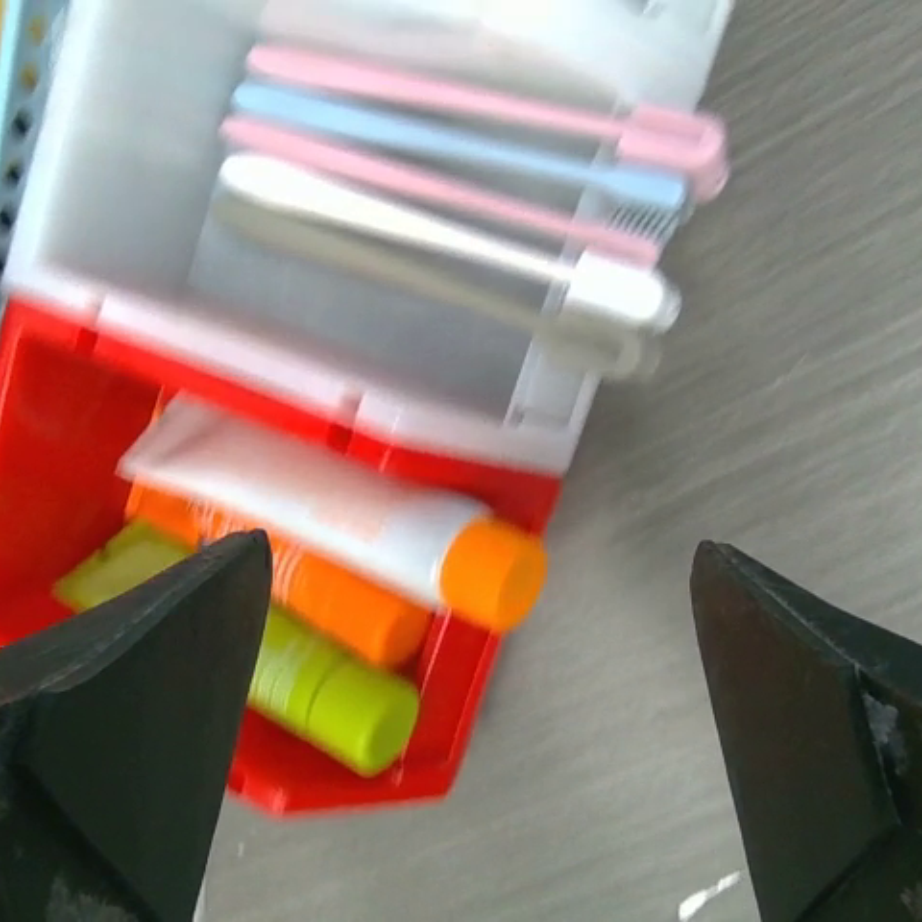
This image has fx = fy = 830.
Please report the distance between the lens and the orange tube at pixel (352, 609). 0.261 meters
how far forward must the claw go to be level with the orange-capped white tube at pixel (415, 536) 0.052 meters
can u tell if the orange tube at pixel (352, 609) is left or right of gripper Left
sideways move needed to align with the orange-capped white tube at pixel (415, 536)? Left 0.018 meters
